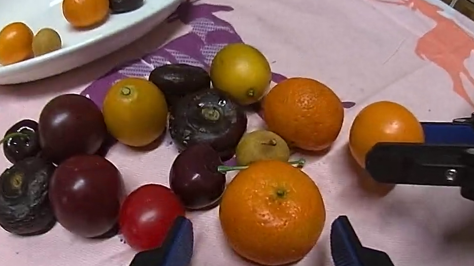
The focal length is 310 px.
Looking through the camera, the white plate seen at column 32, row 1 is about 264 mm away.
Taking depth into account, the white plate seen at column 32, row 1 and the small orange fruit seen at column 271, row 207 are 365 mm apart.
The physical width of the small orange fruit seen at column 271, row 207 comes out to 43 mm.
